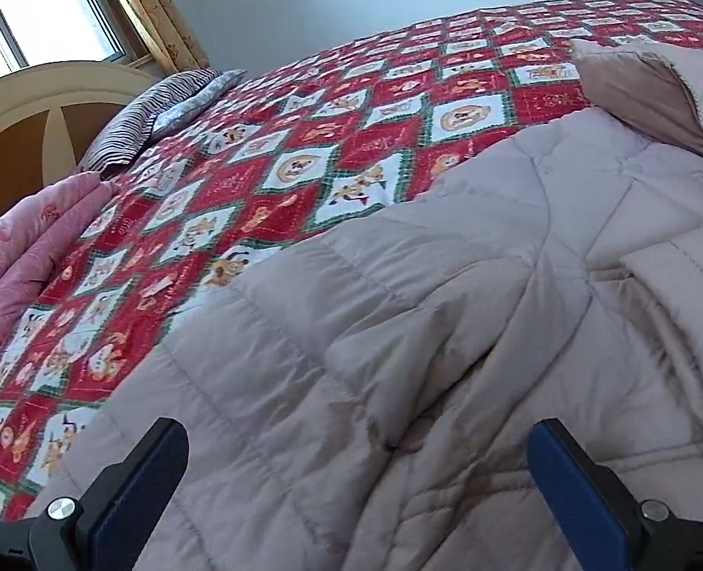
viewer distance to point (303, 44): 198.3 centimeters
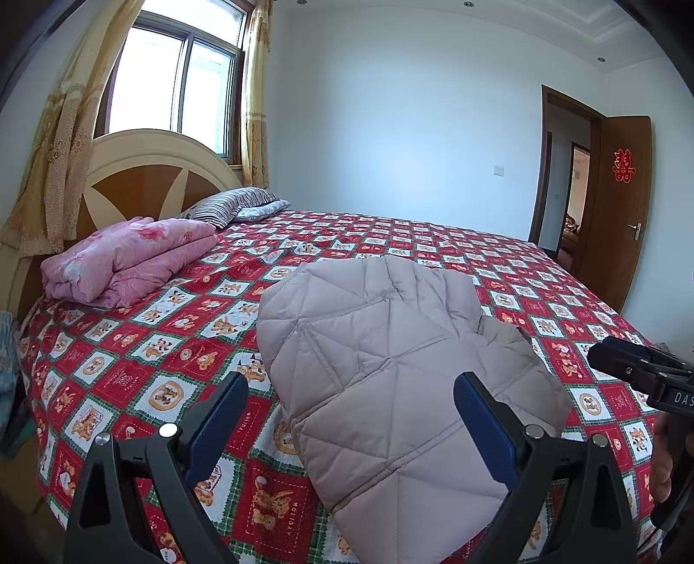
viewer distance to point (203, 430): 6.7 centimeters
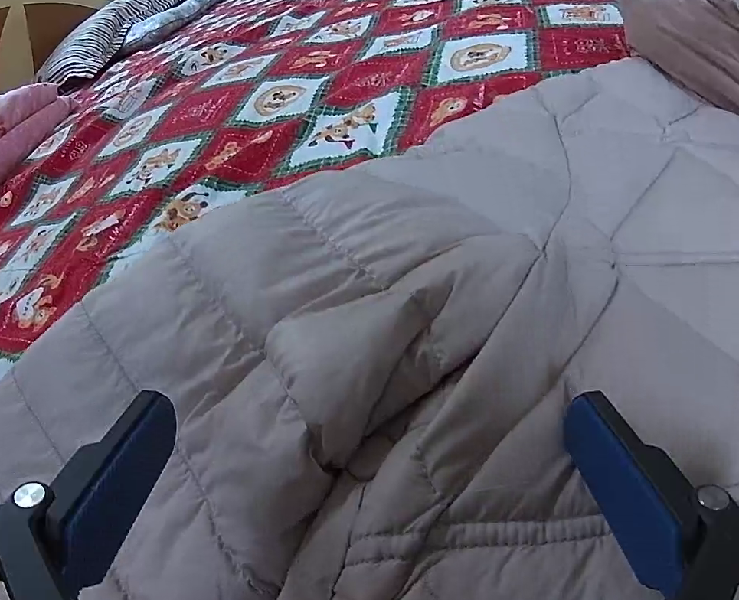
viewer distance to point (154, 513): 13.5 centimeters
